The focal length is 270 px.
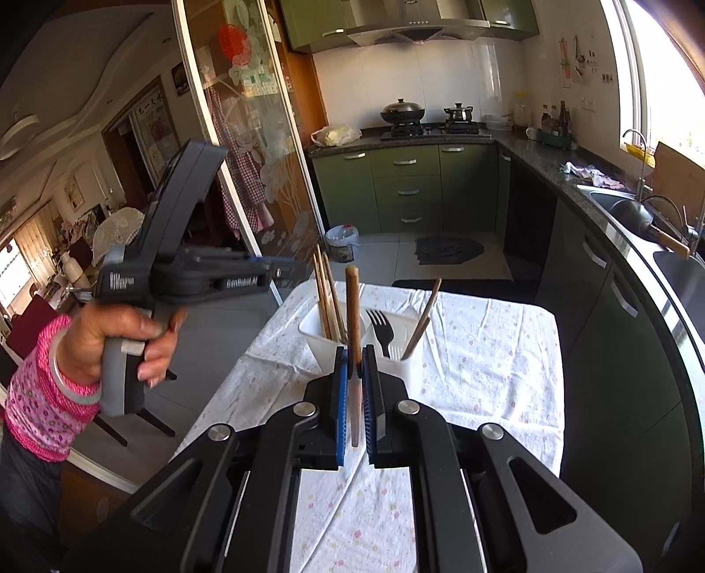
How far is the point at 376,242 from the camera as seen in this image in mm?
2106

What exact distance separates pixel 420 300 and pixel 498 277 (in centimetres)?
124.4

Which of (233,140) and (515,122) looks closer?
(233,140)

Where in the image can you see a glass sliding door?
[247,132]

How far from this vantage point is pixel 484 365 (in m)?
0.392

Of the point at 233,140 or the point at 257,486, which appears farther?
the point at 233,140

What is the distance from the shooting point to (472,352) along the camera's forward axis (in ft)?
1.371

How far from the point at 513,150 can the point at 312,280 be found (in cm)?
126.8

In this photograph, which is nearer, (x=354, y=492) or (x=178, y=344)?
(x=354, y=492)

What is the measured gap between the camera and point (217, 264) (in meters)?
0.157

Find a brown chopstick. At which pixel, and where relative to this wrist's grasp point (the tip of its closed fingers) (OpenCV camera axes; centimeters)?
[353,318], offset (0.0, -2.4, -0.6)

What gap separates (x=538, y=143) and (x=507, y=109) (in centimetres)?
63.7

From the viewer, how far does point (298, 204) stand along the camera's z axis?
5.462 feet

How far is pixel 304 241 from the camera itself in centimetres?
176.7

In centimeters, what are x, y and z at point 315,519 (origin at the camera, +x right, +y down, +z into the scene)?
(-4.6, 30.0, 26.1)

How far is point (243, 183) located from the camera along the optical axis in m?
1.142

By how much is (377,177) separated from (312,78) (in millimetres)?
1069

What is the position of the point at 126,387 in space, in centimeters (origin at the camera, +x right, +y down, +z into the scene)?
(-17.2, 7.4, 14.6)

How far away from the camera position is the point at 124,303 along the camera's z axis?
0.403 ft
